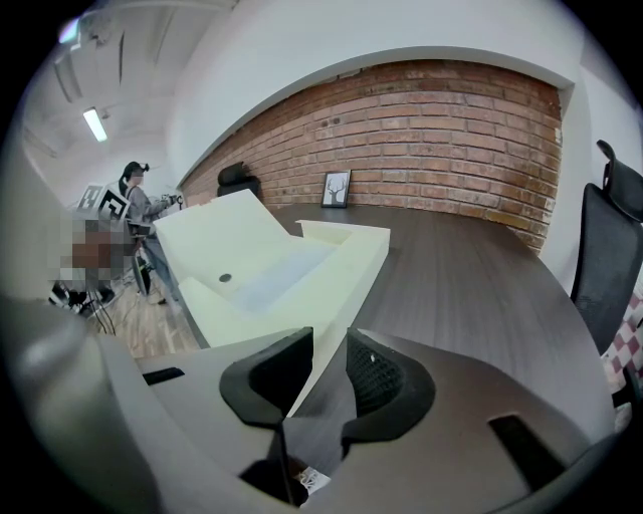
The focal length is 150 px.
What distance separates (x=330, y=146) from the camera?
2.263 feet

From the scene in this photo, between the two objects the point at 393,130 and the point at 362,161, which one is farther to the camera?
the point at 362,161

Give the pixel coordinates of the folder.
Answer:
(261, 265)

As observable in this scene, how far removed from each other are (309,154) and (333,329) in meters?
0.920

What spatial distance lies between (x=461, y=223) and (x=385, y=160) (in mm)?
418

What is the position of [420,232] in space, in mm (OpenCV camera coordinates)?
(265, -71, 404)

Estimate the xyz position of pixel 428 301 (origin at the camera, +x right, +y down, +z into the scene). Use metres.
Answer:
(0.141, 0.065, 0.191)

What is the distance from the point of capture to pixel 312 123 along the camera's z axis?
0.667 m

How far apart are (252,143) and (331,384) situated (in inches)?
55.58

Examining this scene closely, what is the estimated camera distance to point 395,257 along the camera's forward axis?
11.89 inches

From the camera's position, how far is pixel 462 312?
0.530ft

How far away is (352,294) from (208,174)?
235.1 centimetres

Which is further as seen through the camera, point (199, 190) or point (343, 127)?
point (199, 190)

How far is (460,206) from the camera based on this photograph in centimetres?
51.2

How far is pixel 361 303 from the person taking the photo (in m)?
0.195

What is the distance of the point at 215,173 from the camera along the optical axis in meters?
1.400

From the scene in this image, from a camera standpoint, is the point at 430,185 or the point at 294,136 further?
the point at 294,136

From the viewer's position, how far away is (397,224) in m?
0.471
